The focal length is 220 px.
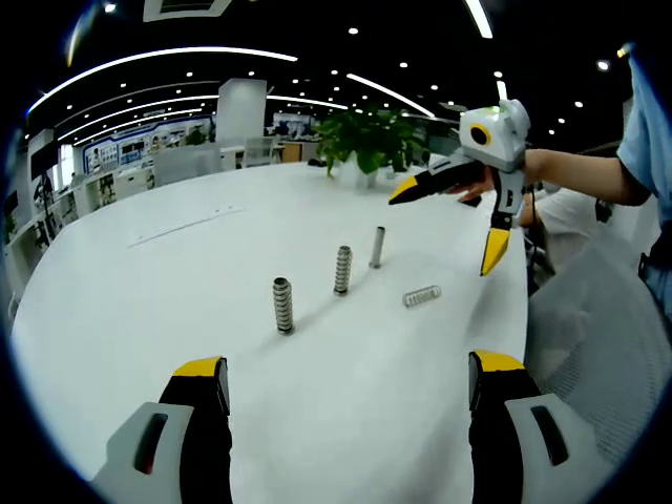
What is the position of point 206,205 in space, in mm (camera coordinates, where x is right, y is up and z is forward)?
(-361, 130, 490)

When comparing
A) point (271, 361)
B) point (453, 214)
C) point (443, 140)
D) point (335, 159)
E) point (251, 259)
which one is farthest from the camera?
point (443, 140)

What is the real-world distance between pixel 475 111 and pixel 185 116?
7.17 m

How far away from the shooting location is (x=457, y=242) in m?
0.43

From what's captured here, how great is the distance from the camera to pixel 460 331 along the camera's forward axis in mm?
216

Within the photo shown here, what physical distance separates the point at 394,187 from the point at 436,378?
2.509ft

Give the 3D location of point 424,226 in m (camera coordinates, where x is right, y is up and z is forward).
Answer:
(0.182, 0.067, 0.487)

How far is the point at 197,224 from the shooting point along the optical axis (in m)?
0.39

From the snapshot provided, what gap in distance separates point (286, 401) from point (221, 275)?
19.1 centimetres

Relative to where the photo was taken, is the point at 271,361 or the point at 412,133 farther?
the point at 412,133

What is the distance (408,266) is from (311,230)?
7.31 inches

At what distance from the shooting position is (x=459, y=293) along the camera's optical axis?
277 millimetres

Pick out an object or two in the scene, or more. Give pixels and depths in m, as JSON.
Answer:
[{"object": "sprung pins", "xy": [281, 306], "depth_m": 0.181}, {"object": "bare pin", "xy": [376, 247], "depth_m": 0.301}, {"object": "loose spring", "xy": [421, 296], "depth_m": 0.253}]

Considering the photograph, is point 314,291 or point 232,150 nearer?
point 314,291

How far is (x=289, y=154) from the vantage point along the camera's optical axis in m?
3.91

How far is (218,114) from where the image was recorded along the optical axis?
3.78 m

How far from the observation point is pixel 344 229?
422 millimetres

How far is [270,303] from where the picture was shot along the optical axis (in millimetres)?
231
